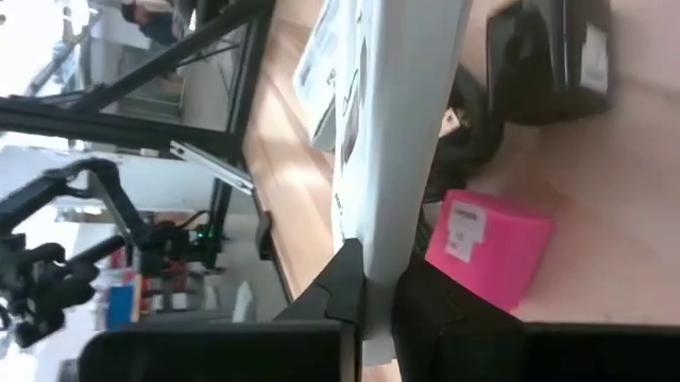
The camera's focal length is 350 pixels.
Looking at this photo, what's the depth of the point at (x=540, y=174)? That's 140 mm.
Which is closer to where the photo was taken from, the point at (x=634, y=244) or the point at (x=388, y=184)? Pretty sure it's the point at (x=388, y=184).
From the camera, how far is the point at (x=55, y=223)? Close to 3470 mm.
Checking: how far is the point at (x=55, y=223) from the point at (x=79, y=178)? My estimate is 3621 mm.
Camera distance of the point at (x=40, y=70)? 3759 mm, roughly.
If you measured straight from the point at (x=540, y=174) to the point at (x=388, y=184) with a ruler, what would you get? The distance is about 103 mm.
